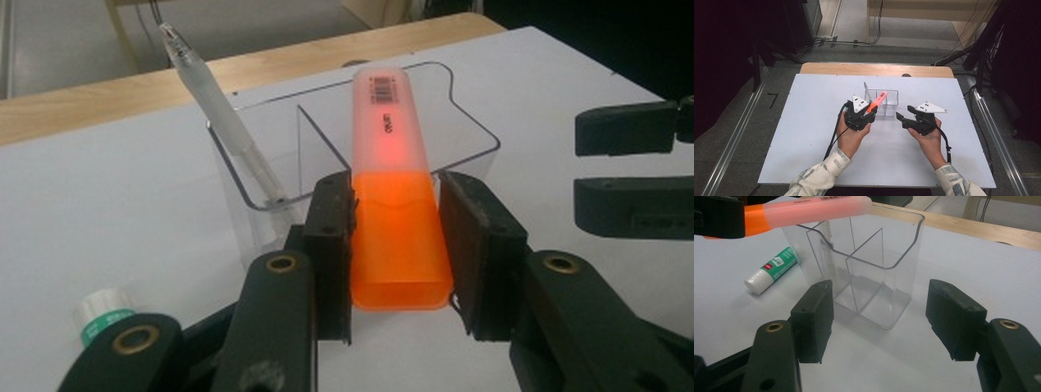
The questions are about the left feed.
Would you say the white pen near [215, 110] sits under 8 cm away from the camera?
No

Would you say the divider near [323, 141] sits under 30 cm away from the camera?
Yes

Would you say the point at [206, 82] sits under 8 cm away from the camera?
No

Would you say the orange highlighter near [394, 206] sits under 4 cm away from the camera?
No

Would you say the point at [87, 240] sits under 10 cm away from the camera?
No

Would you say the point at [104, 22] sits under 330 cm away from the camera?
Yes

